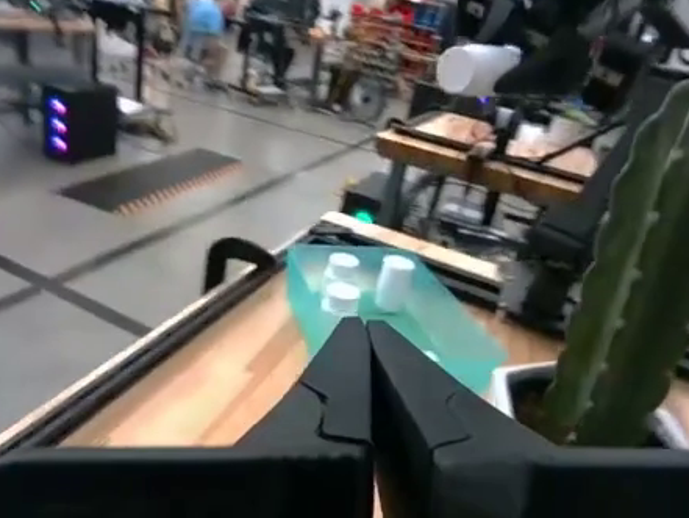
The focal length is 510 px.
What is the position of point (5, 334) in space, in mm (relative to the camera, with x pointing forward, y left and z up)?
(1780, 1236, -273)

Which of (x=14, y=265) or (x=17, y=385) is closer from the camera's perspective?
(x=17, y=385)

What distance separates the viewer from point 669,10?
54.3cm

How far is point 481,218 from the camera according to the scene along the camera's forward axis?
3.312 metres

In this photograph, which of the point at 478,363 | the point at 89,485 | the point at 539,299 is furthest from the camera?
the point at 539,299

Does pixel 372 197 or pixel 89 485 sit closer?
pixel 89 485

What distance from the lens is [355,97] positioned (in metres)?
6.209

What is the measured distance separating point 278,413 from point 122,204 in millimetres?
3273

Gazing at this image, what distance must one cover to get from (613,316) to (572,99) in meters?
0.253

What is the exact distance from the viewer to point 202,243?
2772mm

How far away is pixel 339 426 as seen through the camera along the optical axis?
0.063 meters

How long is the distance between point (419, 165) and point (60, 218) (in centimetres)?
200.4

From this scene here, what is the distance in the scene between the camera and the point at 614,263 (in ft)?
1.013

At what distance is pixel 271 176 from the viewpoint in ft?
13.345

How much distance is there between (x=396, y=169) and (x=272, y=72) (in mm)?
4659

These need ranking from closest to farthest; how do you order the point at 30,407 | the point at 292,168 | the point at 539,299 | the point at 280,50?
the point at 539,299 → the point at 30,407 → the point at 292,168 → the point at 280,50

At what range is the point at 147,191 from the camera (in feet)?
10.788

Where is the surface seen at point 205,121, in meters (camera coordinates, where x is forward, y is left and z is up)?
(5.220, 1.454, 1.435)

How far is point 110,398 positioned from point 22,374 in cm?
146.9

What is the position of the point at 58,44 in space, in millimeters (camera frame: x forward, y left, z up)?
(3680, 2147, 1608)

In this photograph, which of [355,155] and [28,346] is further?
[355,155]

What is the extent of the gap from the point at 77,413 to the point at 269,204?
314.7cm

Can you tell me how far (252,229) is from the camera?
3.072 m
